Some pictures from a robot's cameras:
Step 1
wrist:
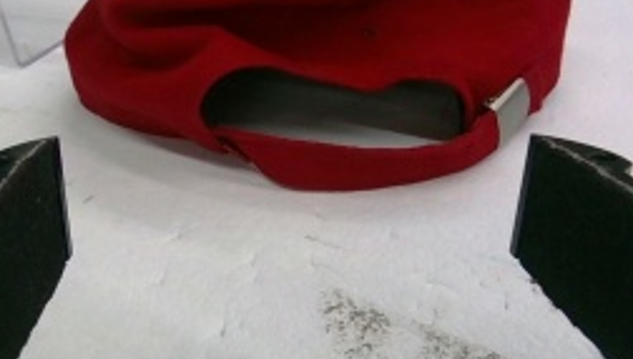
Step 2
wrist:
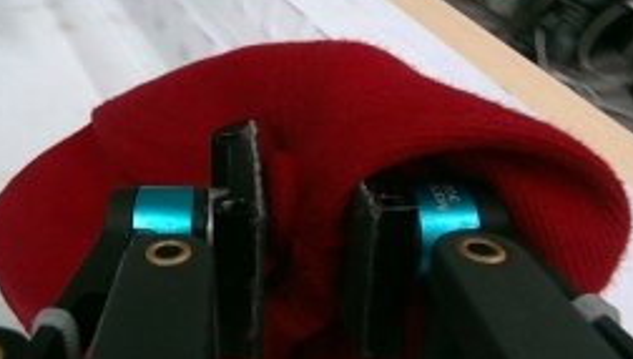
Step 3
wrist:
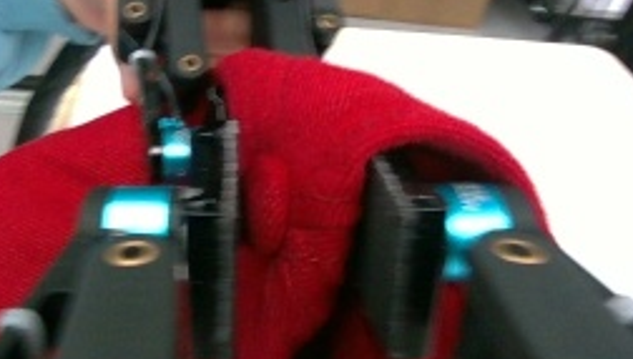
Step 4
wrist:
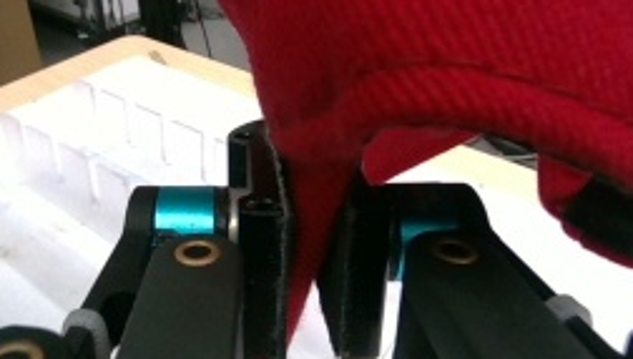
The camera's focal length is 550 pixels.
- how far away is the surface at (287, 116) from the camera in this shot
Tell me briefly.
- Depth: 0.078 m.
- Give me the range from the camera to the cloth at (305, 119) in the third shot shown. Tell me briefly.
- Around 0.108 m.
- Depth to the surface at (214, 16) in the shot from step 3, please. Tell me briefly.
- 0.182 m or so.
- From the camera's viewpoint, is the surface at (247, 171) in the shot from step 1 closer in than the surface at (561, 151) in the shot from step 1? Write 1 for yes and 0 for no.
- 0
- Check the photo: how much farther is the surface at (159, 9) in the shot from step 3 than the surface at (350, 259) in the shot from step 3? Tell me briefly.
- By about 0.038 m.
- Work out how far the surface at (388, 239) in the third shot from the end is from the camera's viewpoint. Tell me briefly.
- Roughly 0.080 m from the viewpoint.
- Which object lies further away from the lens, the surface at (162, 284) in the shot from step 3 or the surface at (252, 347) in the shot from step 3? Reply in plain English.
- The surface at (252, 347) in the shot from step 3, by depth.
